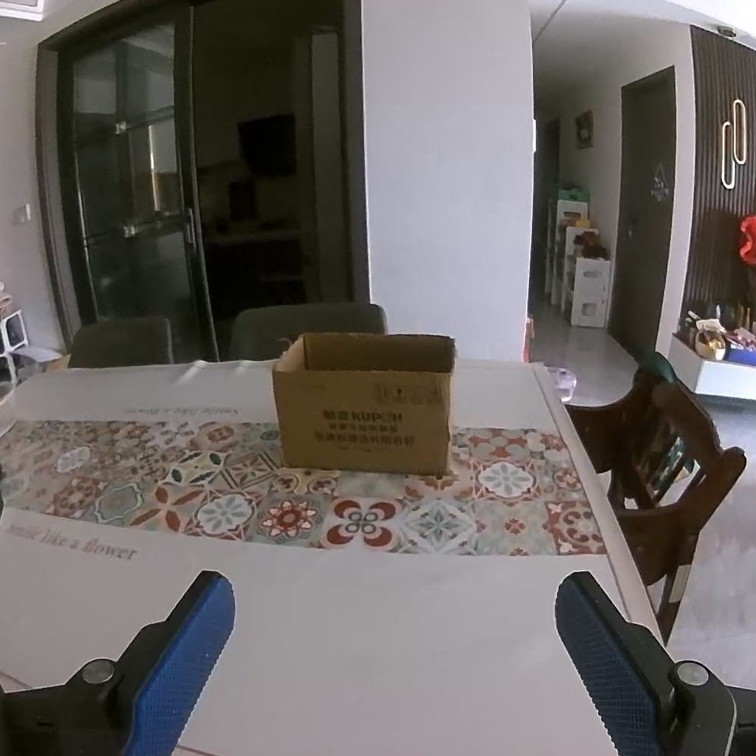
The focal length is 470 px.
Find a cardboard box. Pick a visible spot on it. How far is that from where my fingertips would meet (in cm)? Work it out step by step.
Where the fingertips would meet: pixel (399, 573), depth: about 12.9 cm
Cardboard box: pixel (356, 399), depth: about 58.1 cm
Ahead = object depth - fingertip depth = 58.1 - 12.9 = 45.2 cm
Right of the fingertips: about -5.0 cm
Down from the fingertips: about -9.3 cm
Total distance = sqrt(ahead^2 + right^2 + down^2) = sqrt(45.2^2 + (-5.0)^2 + (-9.3)^2) = 46.4 cm
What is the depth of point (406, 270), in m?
1.619
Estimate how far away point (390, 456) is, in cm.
62.0
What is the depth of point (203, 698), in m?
0.342
